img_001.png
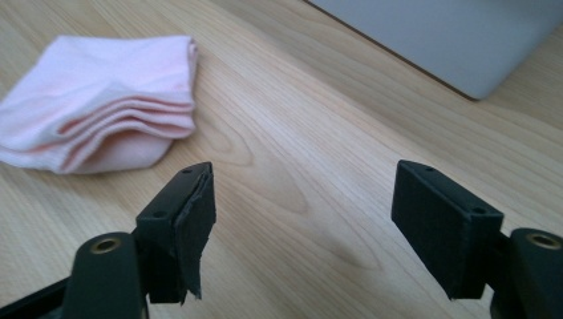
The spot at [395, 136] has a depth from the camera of 15 centimeters.
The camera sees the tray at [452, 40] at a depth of 15 centimeters.
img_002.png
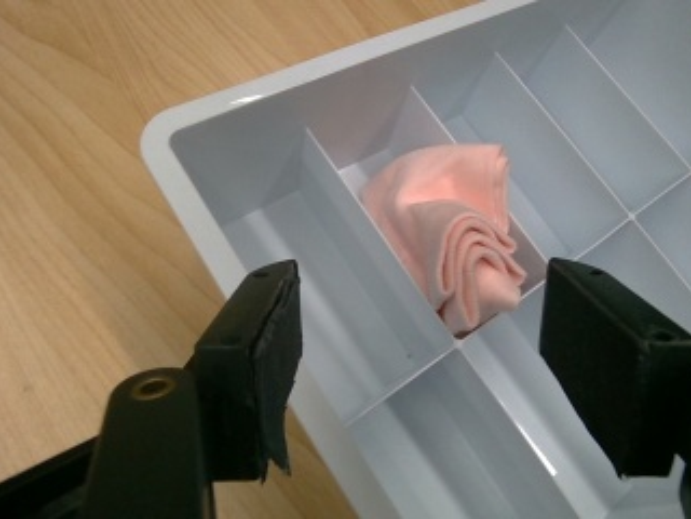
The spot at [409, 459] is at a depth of 21 centimeters.
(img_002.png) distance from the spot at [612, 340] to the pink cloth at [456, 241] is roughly 10 centimeters
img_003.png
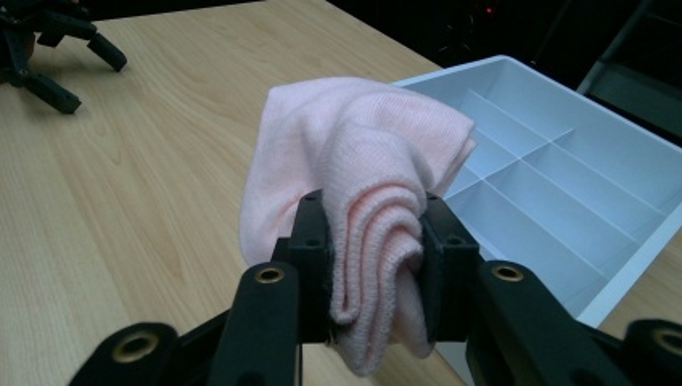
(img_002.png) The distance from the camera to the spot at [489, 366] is 23 centimeters.
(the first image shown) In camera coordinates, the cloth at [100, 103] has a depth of 13 centimeters.
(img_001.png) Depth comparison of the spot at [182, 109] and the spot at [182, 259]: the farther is the spot at [182, 109].
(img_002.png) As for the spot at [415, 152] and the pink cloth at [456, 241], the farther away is the spot at [415, 152].
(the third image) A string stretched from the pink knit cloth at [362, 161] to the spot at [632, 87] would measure 184 centimeters.
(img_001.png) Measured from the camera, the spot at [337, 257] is 12 centimeters away.
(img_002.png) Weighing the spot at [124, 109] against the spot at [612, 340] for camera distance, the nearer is the spot at [612, 340].
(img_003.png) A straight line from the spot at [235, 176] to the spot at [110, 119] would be 16 centimeters long.
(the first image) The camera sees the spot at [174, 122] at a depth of 14 centimeters.
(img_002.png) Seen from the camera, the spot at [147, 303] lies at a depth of 22 centimeters.
